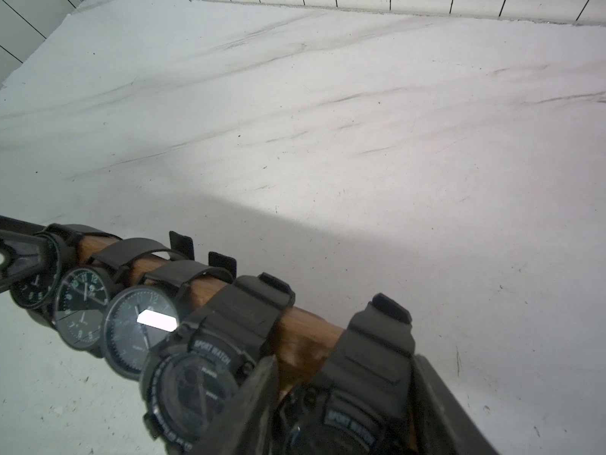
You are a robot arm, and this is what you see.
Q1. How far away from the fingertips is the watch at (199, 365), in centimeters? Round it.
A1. Close to 6 centimeters.

